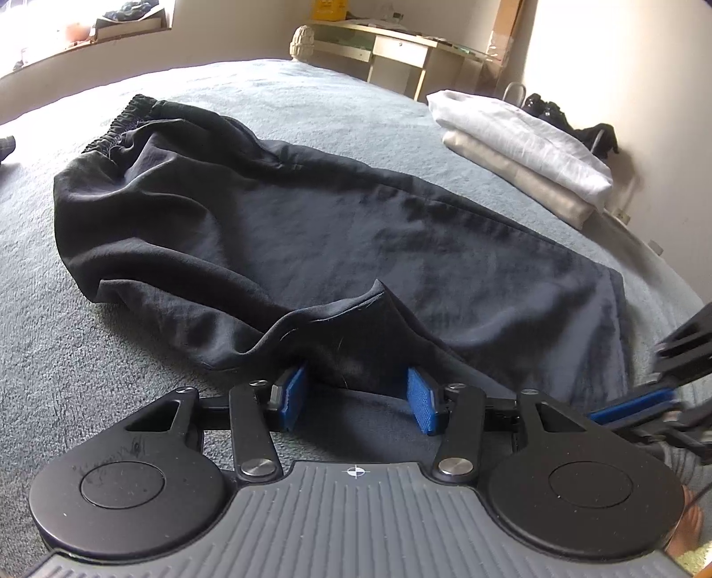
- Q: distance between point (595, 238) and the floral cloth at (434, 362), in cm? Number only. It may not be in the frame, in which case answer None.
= None
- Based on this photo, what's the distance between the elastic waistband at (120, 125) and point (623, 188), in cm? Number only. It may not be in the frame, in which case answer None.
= 154.2
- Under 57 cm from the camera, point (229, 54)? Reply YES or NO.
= NO
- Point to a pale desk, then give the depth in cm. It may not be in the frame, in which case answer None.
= (401, 49), 104.1 cm
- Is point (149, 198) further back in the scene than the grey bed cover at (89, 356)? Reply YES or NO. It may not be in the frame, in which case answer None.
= YES
